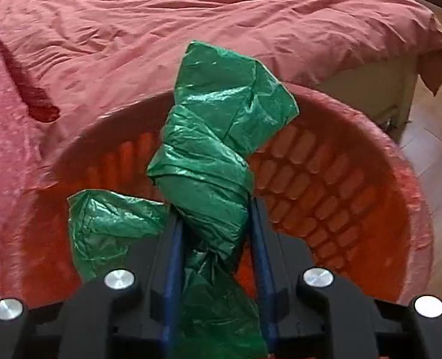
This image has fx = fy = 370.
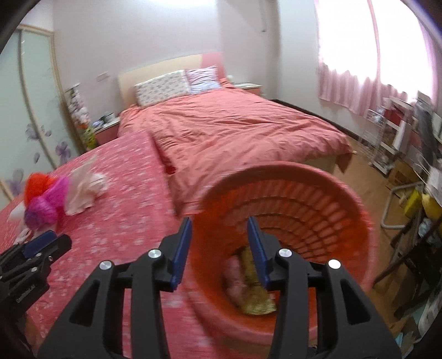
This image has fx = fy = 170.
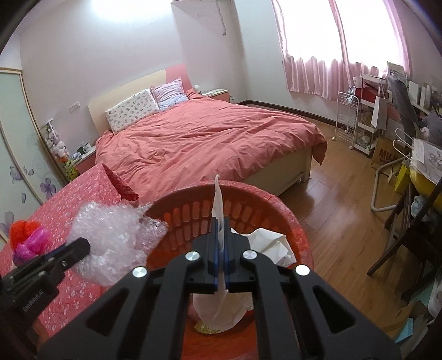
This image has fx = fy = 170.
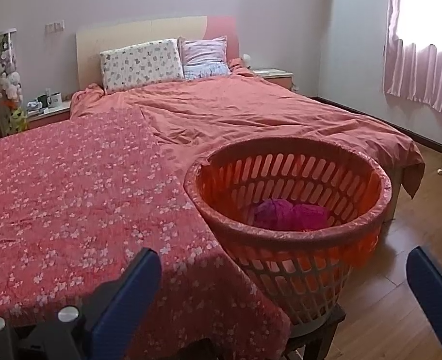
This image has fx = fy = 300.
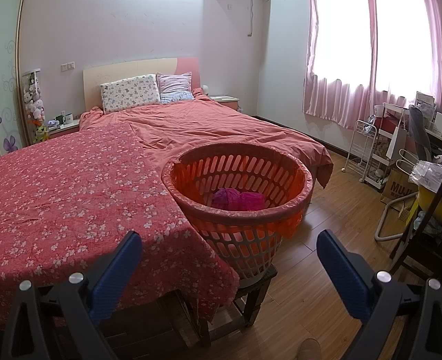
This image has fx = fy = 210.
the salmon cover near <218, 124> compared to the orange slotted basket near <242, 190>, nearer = orange slotted basket
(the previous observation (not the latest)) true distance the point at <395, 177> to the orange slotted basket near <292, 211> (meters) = 1.032
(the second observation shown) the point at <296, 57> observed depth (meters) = 2.017
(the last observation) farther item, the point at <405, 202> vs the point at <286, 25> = point at <286, 25>
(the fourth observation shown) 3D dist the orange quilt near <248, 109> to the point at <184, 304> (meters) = 1.461
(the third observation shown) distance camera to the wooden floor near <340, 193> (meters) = 1.035
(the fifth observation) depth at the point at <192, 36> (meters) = 2.382
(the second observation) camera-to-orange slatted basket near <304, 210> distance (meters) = 0.312
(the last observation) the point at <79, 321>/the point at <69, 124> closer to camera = point at <79, 321>
